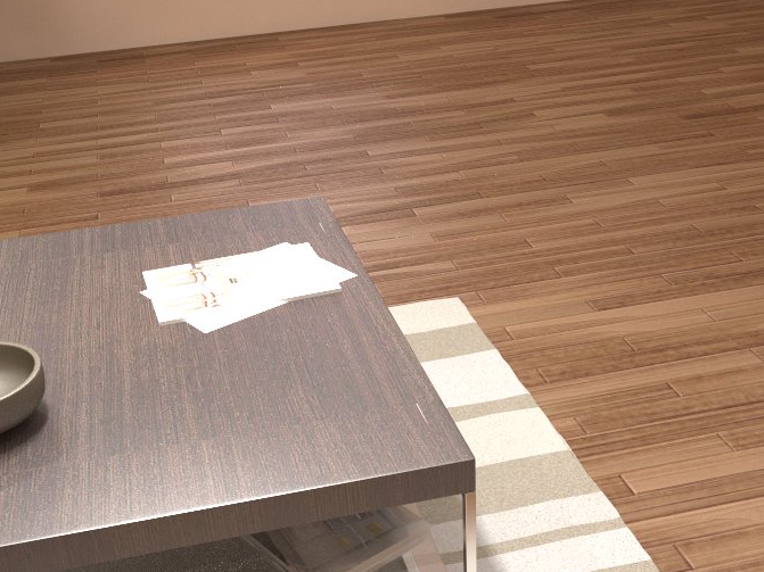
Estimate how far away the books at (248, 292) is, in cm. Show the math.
Opposite edges: (155, 314), (355, 273)
Physical span ≈ 38.2 cm
Apparent span = sqrt((355 - 155)^2 + (314 - 273)^2) = 204 px
Focal length ≈ 1010 px
Distance from the camera = focal length * physical span / apparent span = 1010 * 38.2 / 204 = 189.1 cm
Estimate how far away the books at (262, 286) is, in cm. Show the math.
Opposite edges: (155, 315), (356, 274)
Physical span ≈ 38.4 cm
Apparent span = sqrt((356 - 155)^2 + (315 - 274)^2) = 205 px
Distance from the camera = focal length * physical span / apparent span = 1010 * 38.4 / 205 = 189.2 cm
